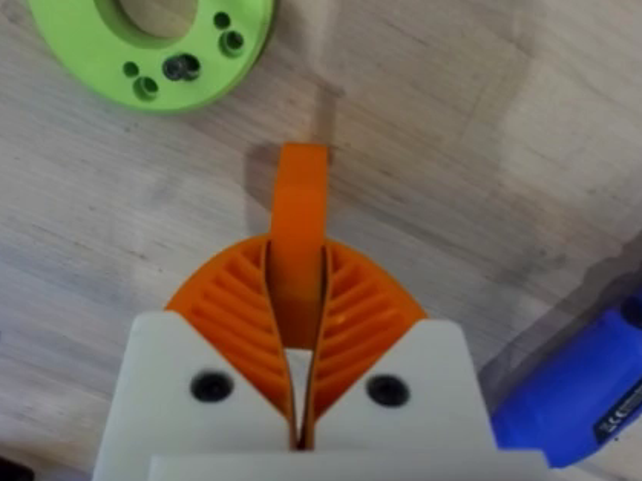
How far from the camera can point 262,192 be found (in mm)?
251

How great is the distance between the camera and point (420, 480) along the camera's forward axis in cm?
10.7

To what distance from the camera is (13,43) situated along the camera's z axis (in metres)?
0.22

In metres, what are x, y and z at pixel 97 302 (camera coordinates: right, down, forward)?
(-0.117, 0.032, 0.285)

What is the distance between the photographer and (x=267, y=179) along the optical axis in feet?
0.81

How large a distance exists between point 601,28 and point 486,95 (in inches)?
1.78

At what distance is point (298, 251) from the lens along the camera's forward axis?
0.635 ft

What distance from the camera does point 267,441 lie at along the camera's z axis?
12.3cm

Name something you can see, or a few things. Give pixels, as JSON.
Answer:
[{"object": "lime-green ring", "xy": [149, 42]}]

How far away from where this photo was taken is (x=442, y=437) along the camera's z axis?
12.5 centimetres

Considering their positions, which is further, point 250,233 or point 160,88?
point 250,233

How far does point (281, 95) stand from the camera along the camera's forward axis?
0.750 ft

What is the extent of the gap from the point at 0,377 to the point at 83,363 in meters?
0.06

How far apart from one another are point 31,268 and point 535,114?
0.25m

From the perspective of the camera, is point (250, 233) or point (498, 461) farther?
point (250, 233)

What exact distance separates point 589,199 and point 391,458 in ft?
0.59

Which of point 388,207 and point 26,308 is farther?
point 26,308

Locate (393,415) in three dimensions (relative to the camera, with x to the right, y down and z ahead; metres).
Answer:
(0.016, 0.041, 0.130)
